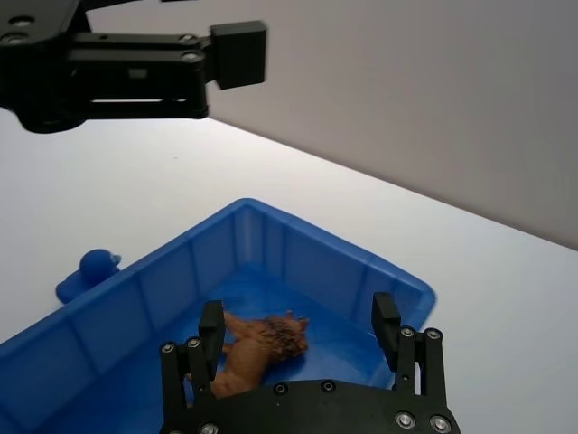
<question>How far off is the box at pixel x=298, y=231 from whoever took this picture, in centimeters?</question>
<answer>Its depth is about 28.6 centimeters.</answer>
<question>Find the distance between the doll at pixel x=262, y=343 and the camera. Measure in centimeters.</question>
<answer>The depth is 24.5 centimeters.</answer>
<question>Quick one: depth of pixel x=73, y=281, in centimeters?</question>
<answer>Looks like 29.9 centimeters.</answer>
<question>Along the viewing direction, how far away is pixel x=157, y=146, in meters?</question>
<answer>0.527 meters from the camera.</answer>
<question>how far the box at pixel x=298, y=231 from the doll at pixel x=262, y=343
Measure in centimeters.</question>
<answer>It's about 9.0 centimeters.</answer>
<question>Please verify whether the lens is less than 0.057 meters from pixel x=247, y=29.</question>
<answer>No</answer>
